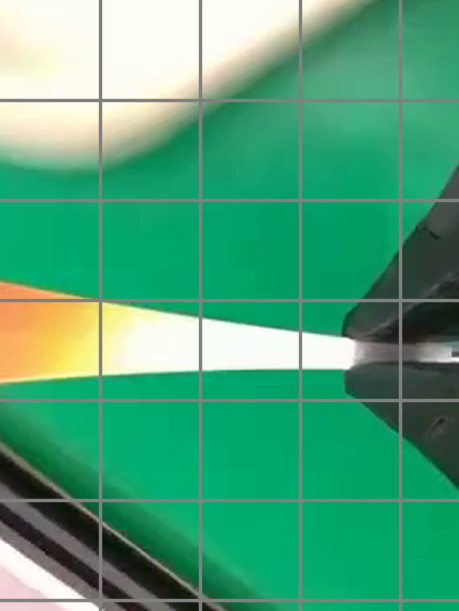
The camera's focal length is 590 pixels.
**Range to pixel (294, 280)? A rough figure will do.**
around 24 cm

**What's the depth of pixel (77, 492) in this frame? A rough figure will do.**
around 25 cm

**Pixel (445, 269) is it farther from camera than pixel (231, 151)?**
no

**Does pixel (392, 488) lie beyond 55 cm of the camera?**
no

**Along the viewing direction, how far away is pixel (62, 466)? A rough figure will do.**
around 25 cm

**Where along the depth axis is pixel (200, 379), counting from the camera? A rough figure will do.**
around 24 cm

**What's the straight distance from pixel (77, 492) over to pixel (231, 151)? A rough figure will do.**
around 15 cm

